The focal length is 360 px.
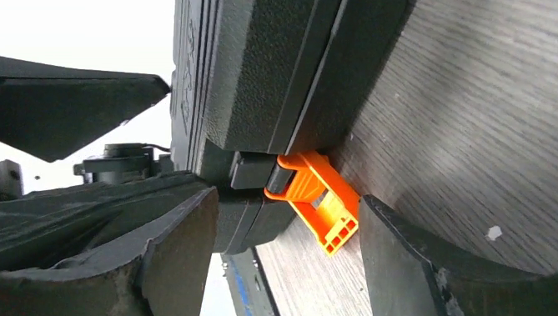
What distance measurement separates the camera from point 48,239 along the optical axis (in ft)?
0.383

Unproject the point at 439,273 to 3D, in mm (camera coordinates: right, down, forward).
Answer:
(31, 22, 68)

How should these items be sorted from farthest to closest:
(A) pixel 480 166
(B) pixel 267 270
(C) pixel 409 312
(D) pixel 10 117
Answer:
(B) pixel 267 270 → (D) pixel 10 117 → (A) pixel 480 166 → (C) pixel 409 312

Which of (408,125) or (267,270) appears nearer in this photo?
(408,125)

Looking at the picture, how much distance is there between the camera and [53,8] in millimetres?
586

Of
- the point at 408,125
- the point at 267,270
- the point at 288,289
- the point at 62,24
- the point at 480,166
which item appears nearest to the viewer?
the point at 480,166

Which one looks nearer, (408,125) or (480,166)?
(480,166)

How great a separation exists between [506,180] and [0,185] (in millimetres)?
197

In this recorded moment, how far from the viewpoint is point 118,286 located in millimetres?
68

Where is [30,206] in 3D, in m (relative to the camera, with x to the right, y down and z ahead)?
(-0.079, 0.015, 0.117)

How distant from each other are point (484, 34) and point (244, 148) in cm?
9.6

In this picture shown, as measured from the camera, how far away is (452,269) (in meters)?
0.069

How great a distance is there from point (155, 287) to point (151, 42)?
0.662 m

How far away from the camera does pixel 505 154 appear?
0.321 ft

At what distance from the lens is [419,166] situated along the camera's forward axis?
13.0 centimetres

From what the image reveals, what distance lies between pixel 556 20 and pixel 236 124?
0.104 meters

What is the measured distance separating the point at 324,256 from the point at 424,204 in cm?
9.0

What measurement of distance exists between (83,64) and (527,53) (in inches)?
28.08

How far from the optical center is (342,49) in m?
0.129

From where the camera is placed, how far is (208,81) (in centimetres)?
14.4

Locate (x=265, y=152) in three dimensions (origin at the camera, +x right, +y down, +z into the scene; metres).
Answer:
(-0.006, -0.002, 0.158)

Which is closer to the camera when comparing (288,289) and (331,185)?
(331,185)

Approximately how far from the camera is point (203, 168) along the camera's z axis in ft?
0.565
